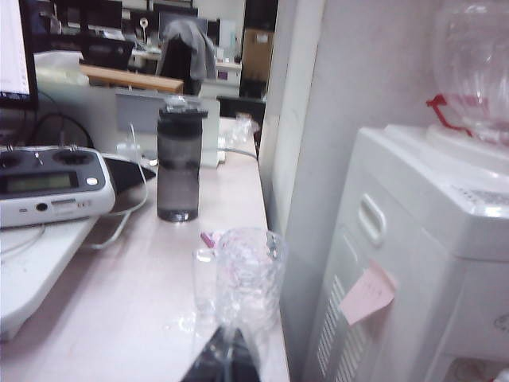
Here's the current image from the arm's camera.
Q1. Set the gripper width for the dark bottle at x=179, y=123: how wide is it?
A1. 66 millimetres

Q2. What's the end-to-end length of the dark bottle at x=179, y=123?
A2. 208 millimetres

